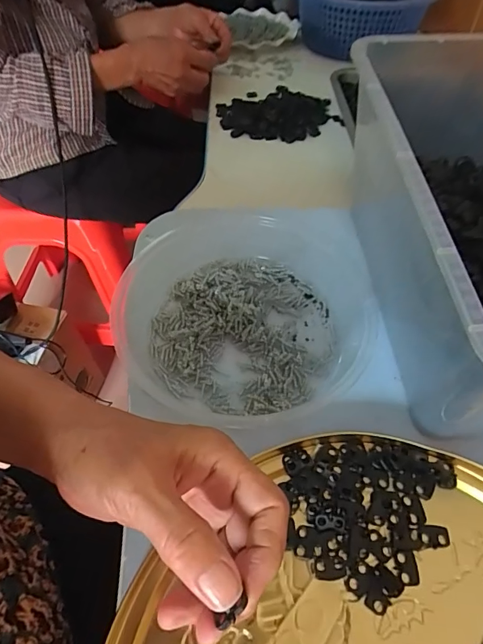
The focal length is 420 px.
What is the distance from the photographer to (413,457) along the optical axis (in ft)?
0.94

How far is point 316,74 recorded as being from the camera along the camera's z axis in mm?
703

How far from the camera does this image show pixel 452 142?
45.9 cm

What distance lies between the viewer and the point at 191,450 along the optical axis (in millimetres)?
206

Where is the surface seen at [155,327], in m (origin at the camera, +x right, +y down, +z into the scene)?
(-0.070, 0.004, 0.345)

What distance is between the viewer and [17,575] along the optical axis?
292 mm

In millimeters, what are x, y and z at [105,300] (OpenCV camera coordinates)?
(-317, -50, 983)

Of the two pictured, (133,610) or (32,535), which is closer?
(133,610)

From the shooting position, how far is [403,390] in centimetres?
31.7

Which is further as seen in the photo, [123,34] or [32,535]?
[123,34]

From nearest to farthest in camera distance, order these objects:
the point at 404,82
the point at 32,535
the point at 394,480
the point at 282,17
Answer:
the point at 394,480 < the point at 32,535 < the point at 404,82 < the point at 282,17

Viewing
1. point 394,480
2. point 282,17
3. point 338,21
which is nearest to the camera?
point 394,480

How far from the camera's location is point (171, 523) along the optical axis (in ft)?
0.58

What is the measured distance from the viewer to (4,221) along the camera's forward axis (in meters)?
0.83

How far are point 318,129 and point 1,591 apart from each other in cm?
65.8

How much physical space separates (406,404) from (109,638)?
239mm

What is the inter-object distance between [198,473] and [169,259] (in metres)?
0.28

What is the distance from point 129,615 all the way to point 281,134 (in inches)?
24.46

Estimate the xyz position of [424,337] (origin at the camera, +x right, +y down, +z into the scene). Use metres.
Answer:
(0.136, 0.012, 0.315)

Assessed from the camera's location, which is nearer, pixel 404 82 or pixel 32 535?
pixel 32 535

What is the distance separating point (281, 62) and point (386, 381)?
73.4 cm

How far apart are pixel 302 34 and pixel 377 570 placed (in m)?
0.96

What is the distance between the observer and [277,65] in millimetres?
816
